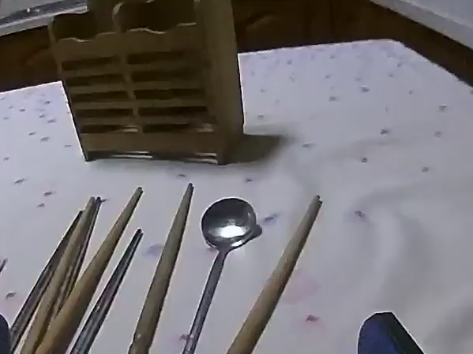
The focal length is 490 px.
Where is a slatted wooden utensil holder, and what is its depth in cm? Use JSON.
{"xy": [146, 61], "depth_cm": 38.1}
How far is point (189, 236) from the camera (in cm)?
31.1
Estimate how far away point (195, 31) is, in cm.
35.0
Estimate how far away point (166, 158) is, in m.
0.42
